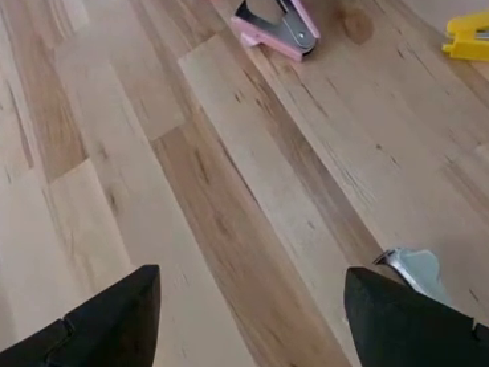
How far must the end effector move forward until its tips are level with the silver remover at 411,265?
80 millimetres

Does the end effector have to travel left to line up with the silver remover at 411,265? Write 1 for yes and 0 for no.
0

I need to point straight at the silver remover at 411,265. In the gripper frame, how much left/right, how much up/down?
right: 78 millimetres, down: 31 millimetres

